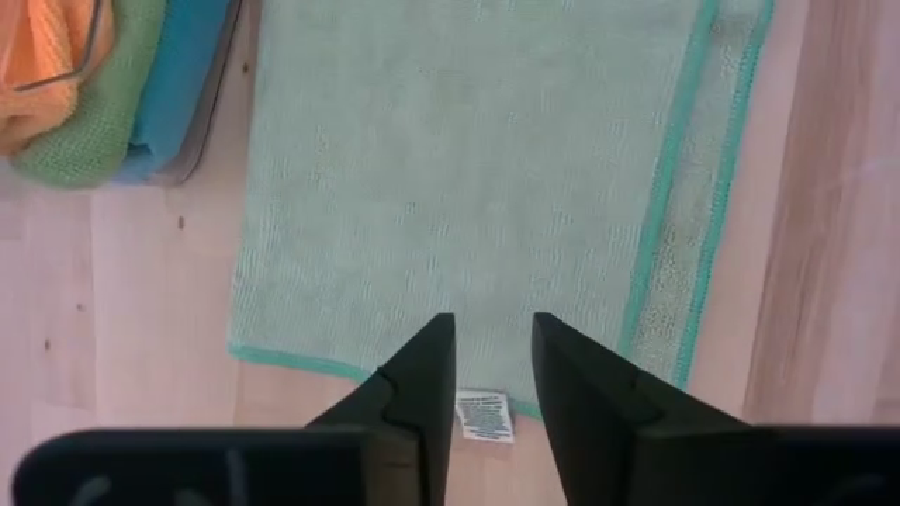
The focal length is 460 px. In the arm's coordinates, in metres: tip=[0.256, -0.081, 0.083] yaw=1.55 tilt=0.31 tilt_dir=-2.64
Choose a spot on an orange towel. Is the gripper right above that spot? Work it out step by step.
Orange towel: at (48, 44)
Spot straight below the gripper: (509, 282)
Error right in the image ≈ -0.148 m
Error up in the image ≈ 0.086 m
Image right, in the arm's axes = (cos(yaw), sin(yaw)) = (cos(1.55), sin(1.55)) = (0.021, 1.000)
Image up, in the arm's axes = (-sin(yaw), cos(yaw)) = (-1.000, 0.021)
Move = error right * image right + error up * image up = -0.148 * (0.021, 1.000) + 0.086 * (-1.000, 0.021) = (-0.089, -0.146) m
Target = tip + move = (0.256, -0.081) + (-0.089, -0.146) = (0.167, -0.227) m
Length of the move = sqrt((-0.089)^2 + (-0.146)^2) = 0.171 m
Lined up (within 0.02 m)? 0.171 >= 0.02, so no
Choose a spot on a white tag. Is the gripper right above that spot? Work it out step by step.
White tag: at (483, 406)
Spot straight below the gripper: (509, 282)
Error right in the image ≈ -0.012 m
Error up in the image ≈ -0.058 m
Image right, in the arm's axes = (cos(yaw), sin(yaw)) = (cos(1.55), sin(1.55)) = (0.021, 1.000)
Image up, in the arm's axes = (-sin(yaw), cos(yaw)) = (-1.000, 0.021)
Move = error right * image right + error up * image up = -0.012 * (0.021, 1.000) + (-0.058) * (-1.000, 0.021) = (0.058, -0.013) m
Target = tip + move = (0.256, -0.081) + (0.058, -0.013) = (0.314, -0.094) m
Length of the move = sqrt(0.058^2 + (-0.013)^2) = 0.059 m
Lined up (within 0.02 m)? 0.059 >= 0.02, so no
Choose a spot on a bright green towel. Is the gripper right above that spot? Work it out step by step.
Bright green towel: at (495, 141)
Spot straight below the gripper: (509, 282)
Error right in the image ≈ -0.006 m
Error up in the image ≈ 0.062 m
Image right, in the arm's axes = (cos(yaw), sin(yaw)) = (cos(1.55), sin(1.55)) = (0.021, 1.000)
Image up, in the arm's axes = (-sin(yaw), cos(yaw)) = (-1.000, 0.021)
Move = error right * image right + error up * image up = -0.006 * (0.021, 1.000) + 0.062 * (-1.000, 0.021) = (-0.062, -0.005) m
Target = tip + move = (0.256, -0.081) + (-0.062, -0.005) = (0.194, -0.086) m
Length of the move = sqrt((-0.062)^2 + (-0.005)^2) = 0.062 m
Lined up (within 0.02 m)? 0.062 >= 0.02, so no
